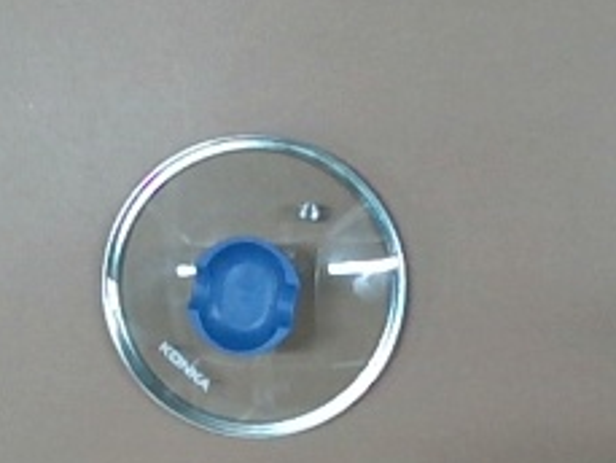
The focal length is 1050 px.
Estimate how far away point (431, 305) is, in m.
0.598
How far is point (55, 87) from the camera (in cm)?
59.2
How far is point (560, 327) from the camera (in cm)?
59.6
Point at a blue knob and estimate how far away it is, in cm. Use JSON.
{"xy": [246, 281], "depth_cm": 54.1}
